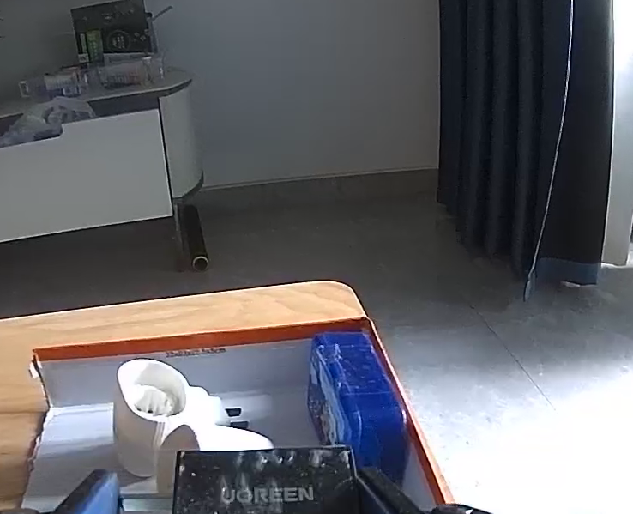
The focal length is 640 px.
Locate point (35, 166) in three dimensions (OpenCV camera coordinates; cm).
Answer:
(-55.8, -19.4, 118.7)

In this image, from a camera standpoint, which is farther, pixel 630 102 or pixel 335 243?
pixel 335 243

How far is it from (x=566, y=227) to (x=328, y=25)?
30.79 inches

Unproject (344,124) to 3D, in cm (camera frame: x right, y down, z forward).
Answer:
(7.9, -35.4, 168.8)

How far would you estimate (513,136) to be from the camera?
131.7 cm

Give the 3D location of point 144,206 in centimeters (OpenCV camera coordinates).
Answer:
(-35.1, -10.8, 127.7)

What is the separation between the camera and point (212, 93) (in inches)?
62.54

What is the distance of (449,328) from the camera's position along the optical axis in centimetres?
118.7

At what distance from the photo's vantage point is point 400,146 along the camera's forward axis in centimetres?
173.9

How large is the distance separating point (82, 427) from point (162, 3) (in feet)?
4.417

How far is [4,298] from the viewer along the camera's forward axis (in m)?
1.345

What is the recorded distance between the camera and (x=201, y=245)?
1512mm

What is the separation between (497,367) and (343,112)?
2.838 feet

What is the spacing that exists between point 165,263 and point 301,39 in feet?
2.195

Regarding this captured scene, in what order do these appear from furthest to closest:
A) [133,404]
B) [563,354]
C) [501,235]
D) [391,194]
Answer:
[391,194], [501,235], [563,354], [133,404]

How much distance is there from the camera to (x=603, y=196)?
1214mm

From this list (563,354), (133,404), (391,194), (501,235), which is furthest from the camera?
(391,194)

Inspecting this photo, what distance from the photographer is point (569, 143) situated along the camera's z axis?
118.9 cm

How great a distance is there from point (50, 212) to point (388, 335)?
2.376 ft

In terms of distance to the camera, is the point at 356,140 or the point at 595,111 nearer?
the point at 595,111

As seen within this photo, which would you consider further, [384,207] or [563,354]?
[384,207]

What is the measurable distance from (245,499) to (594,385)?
3.411 feet

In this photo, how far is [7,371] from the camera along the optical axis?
0.442m
